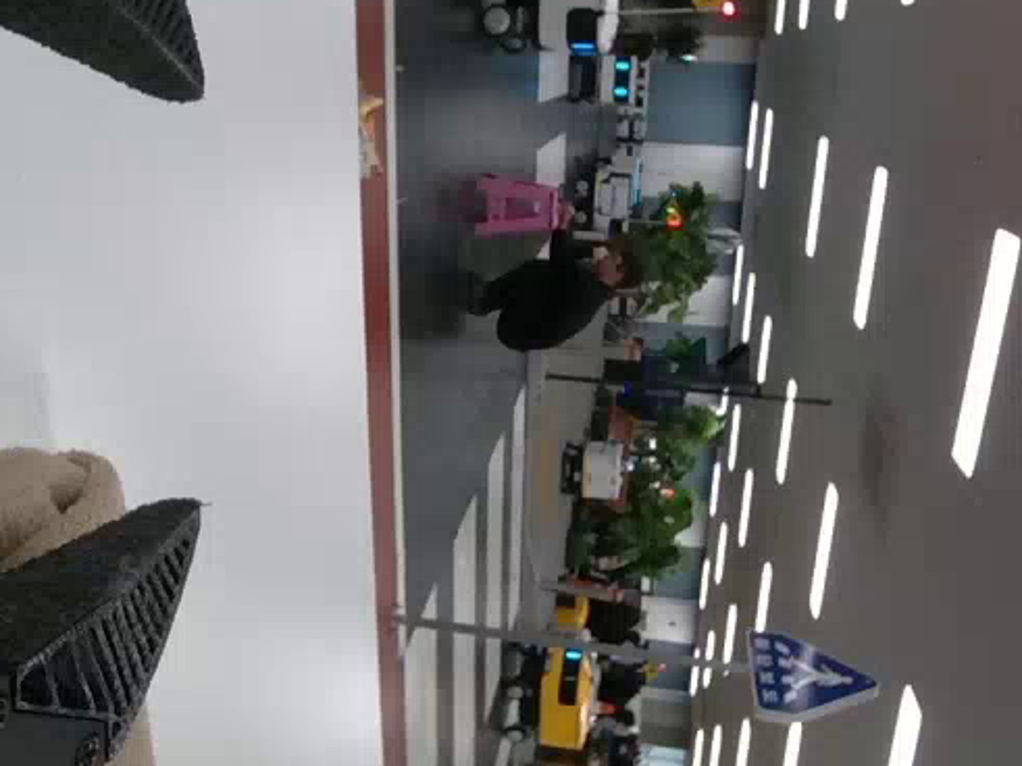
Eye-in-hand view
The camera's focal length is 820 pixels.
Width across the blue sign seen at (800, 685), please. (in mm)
I'd put it at 482 mm.
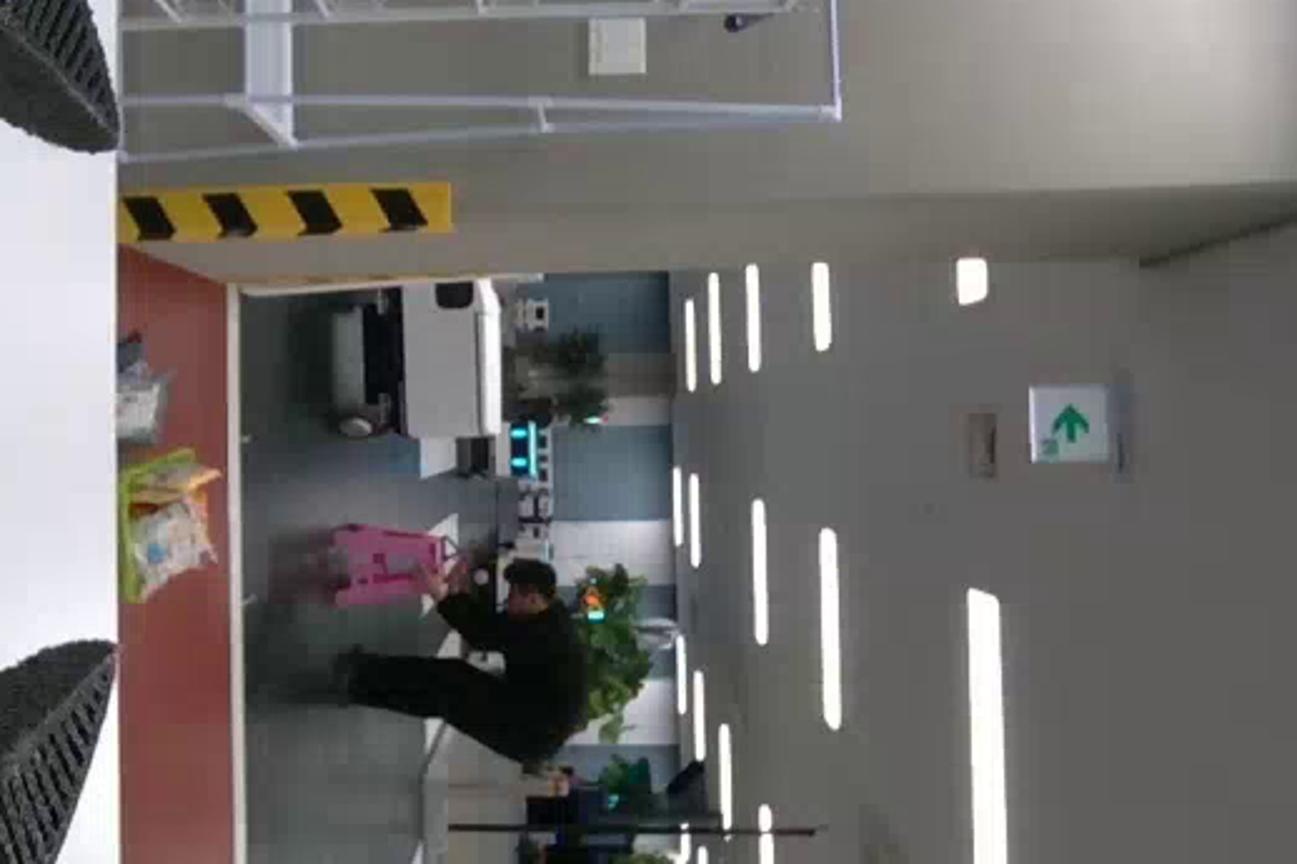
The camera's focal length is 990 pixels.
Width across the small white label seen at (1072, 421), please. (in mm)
I'd put it at 237 mm.
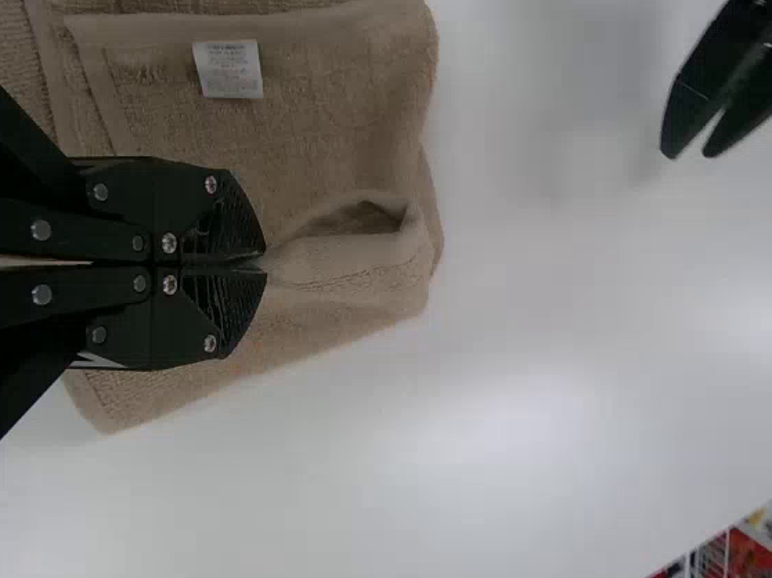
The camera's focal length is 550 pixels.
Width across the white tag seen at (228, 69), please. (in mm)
I'd put it at 29 mm.
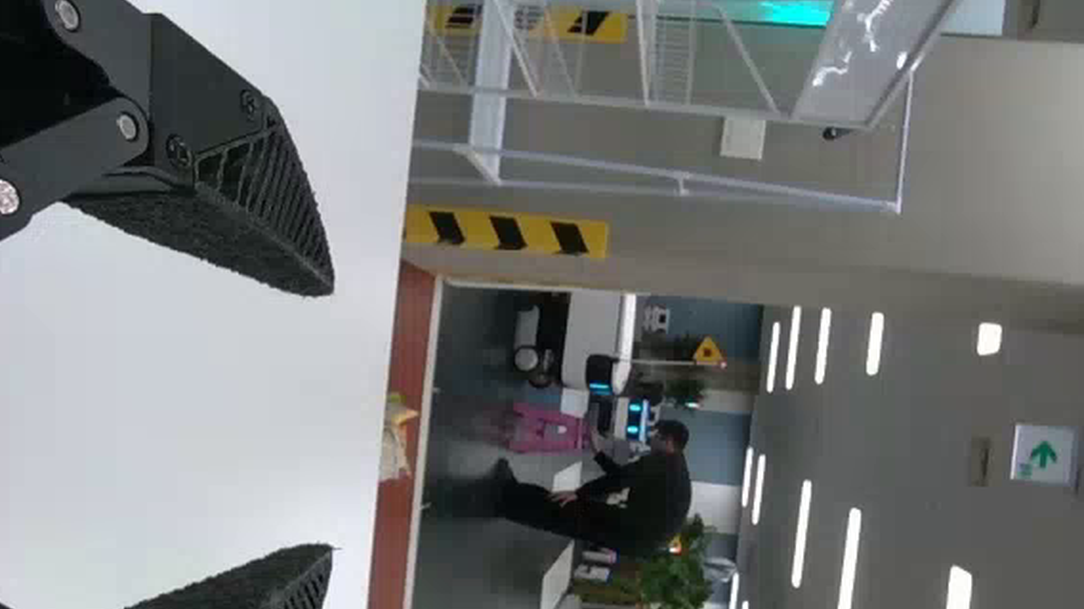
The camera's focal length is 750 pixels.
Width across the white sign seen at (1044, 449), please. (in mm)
I'd put it at 236 mm.
